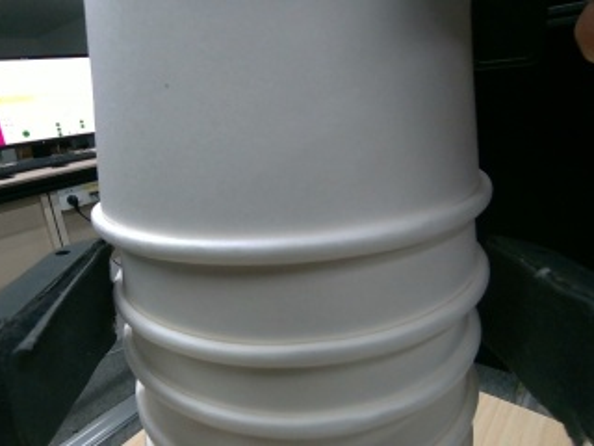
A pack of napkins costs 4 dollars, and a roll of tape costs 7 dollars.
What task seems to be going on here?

The gripper seems to be handling or stacking cups.

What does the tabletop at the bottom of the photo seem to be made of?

Light-coloured wood

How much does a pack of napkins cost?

A pack of napkins costs 4 dollars.

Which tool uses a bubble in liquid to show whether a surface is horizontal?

A spirit level

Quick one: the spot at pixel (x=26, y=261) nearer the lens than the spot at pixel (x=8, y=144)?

yep

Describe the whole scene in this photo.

A stack of plain white cups with rounded rims fills the middle of the view, with dark gripper fingers on either side. Behind it is an indoor room with a lit screen on a desk at the left and a power plug below it. The right side of the background is mostly dark.

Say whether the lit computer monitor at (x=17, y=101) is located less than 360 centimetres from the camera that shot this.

yep

